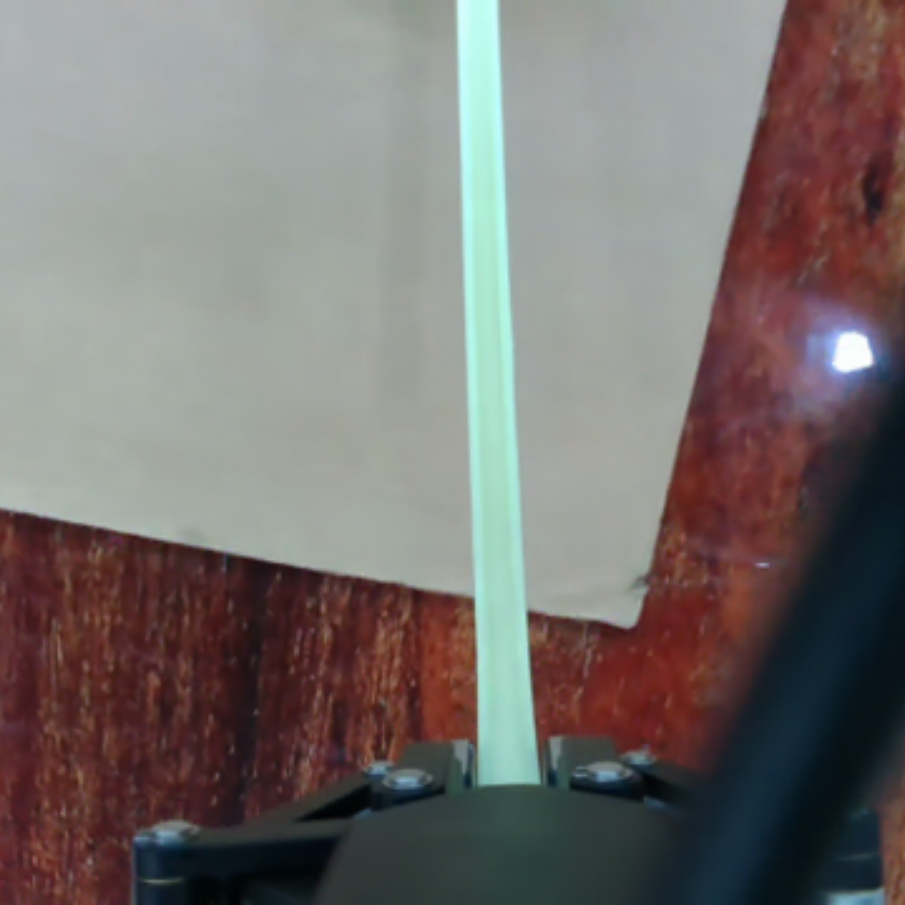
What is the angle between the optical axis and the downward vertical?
~8°

